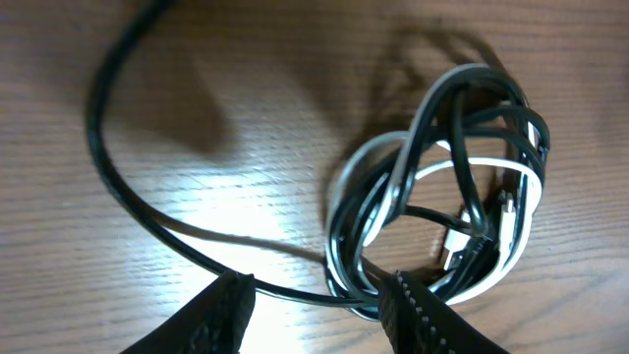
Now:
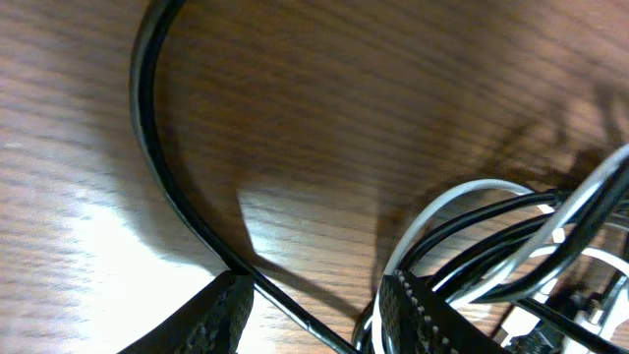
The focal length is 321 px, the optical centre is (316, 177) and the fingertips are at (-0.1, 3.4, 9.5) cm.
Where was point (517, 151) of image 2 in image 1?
[387, 102]
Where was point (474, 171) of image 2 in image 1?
[364, 127]
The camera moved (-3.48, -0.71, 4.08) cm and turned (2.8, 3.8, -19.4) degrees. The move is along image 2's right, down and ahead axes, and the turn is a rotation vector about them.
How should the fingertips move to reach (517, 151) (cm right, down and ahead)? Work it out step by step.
Same point in image 1: (387, 102)
Lens distortion: small
Without the rotation = (387, 102) rotated by (-2.8, -3.8, 19.4) degrees = (383, 143)
Shift in x = 383 - 517 = -134 px
Pixels from centre = 383 - 316 = 67 px
Depth = (focal length × move right - pixels from centre × move ahead) / shift = (321 × (-3.48) - 67 × 4.08) / (-134) = (-1117.08 - 273.36) / (-134) = -1390.44 / (-134) = 10.4 cm
Right of the camera = (x - centre x) × depth / focal length = (517 - 316) × 10.4 / 321 = 6.5 cm
Down from the camera = (y - centre y) × depth / focal length = (151 - 177) × 10.4 / 321 = -0.8 cm
Offset = (right, down, depth) - fingertips = (6.5, -0.8, 10.4) - (-0.1, 3.4, 9.5) = (6.6, -4.2, 0.9) cm
Between the fingers? no
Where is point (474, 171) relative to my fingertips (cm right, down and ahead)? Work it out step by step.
Same point in image 1: (364, 127)
Lens distortion: small
Without the rotation = (364, 127) rotated by (-2.8, -3.8, 19.4) degrees = (354, 158)
Shift in x = 354 - 474 = -120 px
Pixels from centre = 354 - 316 = 38 px
Depth = (focal length × move right - pixels from centre × move ahead) / shift = (321 × (-3.48) - 38 × 4.08) / (-120) = (-1117.08 - 155.04) / (-120) = -1272.12 / (-120) = 10.6 cm
Right of the camera = (x - centre x) × depth / focal length = (474 - 316) × 10.6 / 321 = 5.2 cm
Down from the camera = (y - centre y) × depth / focal length = (171 - 177) × 10.6 / 321 = -0.2 cm
Offset = (right, down, depth) - fingertips = (5.2, -0.2, 10.6) - (-0.1, 3.4, 9.5) = (5.3, -3.6, 1.1) cm
Between the fingers? no
